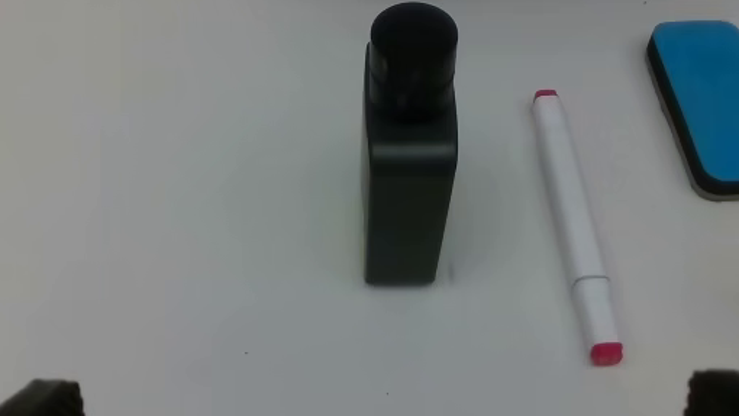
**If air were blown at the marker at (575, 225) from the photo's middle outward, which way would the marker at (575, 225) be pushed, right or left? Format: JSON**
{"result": "right"}

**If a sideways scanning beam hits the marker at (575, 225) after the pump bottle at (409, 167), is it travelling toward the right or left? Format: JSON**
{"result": "right"}

